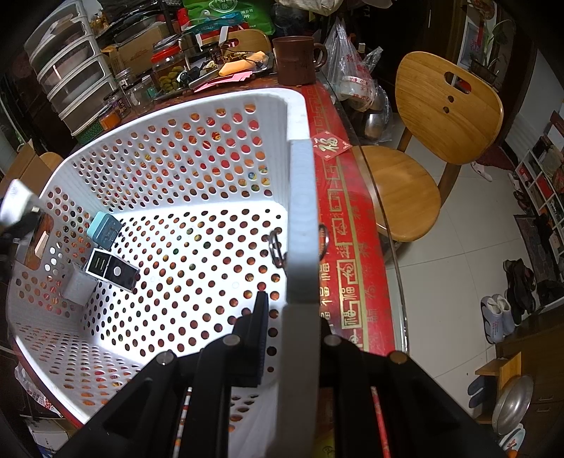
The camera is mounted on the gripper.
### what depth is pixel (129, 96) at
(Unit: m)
0.380 meters

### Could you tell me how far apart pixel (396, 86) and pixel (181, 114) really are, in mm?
776 millimeters

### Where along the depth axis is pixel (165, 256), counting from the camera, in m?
0.205 meters

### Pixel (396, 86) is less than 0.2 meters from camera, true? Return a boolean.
false

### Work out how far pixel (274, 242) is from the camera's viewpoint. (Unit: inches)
7.8 inches

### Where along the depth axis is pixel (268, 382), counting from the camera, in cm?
14.0 centimeters

